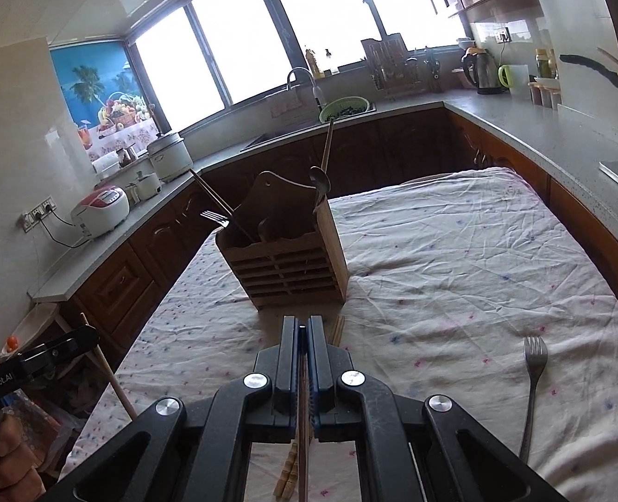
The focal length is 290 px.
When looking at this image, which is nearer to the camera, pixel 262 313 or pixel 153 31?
pixel 262 313

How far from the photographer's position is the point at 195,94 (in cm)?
203.3

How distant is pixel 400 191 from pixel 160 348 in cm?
57.0

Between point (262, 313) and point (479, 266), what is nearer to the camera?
point (479, 266)

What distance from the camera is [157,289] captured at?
1.201 m

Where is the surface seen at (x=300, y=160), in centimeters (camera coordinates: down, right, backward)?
(-48.2, -4.1, -147.9)

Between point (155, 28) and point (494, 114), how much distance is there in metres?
2.632

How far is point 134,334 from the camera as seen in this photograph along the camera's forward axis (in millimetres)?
1016

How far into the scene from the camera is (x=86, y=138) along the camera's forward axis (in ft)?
4.654

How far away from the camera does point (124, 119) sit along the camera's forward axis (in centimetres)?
177.2

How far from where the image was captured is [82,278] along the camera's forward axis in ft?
2.692

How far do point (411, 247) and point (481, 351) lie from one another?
0.215 m

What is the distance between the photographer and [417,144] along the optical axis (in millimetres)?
1292

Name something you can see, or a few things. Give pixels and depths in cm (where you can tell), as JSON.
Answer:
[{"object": "thin metal utensil", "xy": [303, 465]}, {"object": "rice cooker", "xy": [103, 210], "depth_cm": 109.9}]

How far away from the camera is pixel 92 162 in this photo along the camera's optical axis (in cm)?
138.3

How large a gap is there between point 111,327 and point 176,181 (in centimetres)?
101.4

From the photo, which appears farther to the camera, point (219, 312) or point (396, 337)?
point (219, 312)

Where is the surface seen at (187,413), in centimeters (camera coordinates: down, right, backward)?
(4.7, -3.4, -6.7)
